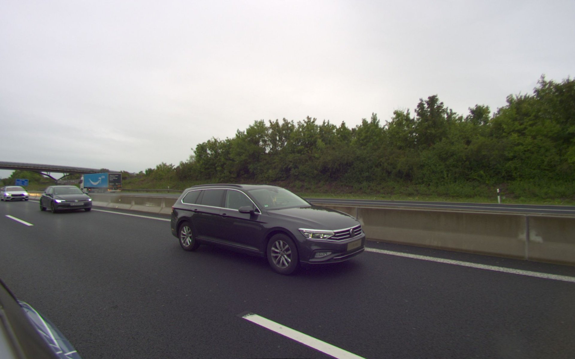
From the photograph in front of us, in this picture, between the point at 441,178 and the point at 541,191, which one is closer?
the point at 541,191

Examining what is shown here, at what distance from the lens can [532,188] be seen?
77.3 feet

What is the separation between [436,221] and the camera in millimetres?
6615

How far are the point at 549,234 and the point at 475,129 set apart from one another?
3023 centimetres

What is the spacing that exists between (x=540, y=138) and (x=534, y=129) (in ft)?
3.26

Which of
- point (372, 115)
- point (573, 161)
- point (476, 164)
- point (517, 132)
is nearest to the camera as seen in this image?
point (573, 161)

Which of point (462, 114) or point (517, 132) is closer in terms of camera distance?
point (517, 132)

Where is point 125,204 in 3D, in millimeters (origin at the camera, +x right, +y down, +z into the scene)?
(-9281, 1503, 17628)

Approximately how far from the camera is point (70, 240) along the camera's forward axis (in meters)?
8.10

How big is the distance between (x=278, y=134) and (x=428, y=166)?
2234 centimetres

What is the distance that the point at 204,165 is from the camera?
178 ft

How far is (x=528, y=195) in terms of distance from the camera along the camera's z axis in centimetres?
2313

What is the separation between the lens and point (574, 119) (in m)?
24.6

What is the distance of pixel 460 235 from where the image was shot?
627 centimetres

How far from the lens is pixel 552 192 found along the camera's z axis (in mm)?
22734

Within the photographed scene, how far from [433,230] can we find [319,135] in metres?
33.9

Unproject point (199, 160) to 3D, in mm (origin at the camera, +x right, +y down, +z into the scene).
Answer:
(-15622, -3233, 55740)

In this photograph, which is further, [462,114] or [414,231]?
[462,114]

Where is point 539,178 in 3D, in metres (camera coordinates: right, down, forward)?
(20.38, 0.01, 23.75)

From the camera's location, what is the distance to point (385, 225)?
7.30 m

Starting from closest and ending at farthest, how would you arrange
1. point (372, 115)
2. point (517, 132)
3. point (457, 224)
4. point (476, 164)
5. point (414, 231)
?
point (457, 224) → point (414, 231) → point (476, 164) → point (517, 132) → point (372, 115)

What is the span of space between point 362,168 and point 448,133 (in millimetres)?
9527

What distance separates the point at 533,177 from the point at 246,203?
89.3ft
